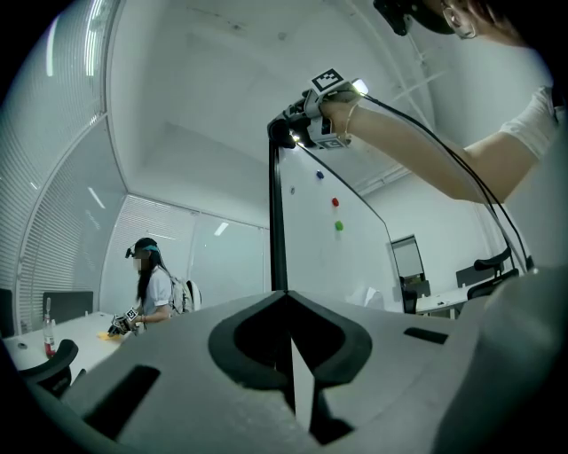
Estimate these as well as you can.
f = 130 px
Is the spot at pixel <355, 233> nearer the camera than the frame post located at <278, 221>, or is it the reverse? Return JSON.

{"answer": "frame post located at <278, 221>"}

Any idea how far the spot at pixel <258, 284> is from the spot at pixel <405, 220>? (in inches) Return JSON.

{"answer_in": 110.6}

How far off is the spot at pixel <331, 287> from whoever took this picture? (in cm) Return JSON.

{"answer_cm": 22.8}

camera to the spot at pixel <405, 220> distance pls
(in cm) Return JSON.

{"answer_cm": 186.9}

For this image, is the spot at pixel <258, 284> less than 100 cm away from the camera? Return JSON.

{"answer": false}

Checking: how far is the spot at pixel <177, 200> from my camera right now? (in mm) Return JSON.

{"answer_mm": 1696}

